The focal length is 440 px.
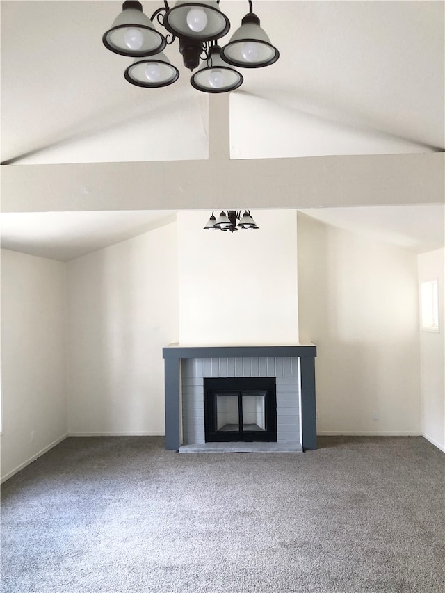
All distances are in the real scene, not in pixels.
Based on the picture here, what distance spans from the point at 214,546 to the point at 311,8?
3.38 meters

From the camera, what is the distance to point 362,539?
3.24 metres

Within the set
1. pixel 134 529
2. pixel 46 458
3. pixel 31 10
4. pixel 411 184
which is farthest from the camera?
pixel 46 458

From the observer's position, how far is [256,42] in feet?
4.75

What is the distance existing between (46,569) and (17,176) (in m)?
2.61

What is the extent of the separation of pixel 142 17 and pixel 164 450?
191 inches

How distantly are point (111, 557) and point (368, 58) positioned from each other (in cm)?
349

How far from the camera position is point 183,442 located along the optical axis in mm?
5469

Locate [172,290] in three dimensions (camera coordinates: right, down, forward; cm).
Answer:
(-69, -9, 606)

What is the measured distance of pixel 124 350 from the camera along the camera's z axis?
6086 millimetres

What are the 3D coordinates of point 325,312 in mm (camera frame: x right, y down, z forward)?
(1376, 213, 5930)

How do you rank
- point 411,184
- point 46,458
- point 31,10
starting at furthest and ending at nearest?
point 46,458, point 411,184, point 31,10

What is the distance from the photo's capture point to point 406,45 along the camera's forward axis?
7.16ft

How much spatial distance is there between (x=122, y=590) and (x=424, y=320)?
4618 mm

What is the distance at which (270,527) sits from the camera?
11.3ft

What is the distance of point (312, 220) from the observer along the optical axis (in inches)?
232

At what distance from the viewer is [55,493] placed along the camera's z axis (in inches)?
164

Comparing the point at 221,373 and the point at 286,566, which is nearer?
the point at 286,566

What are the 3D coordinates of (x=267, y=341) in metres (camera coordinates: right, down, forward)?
(0.56, 0.56, 5.53)

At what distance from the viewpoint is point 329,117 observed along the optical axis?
3.02 metres

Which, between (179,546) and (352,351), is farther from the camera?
(352,351)

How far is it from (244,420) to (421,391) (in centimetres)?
235

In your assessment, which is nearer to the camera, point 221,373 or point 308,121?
point 308,121
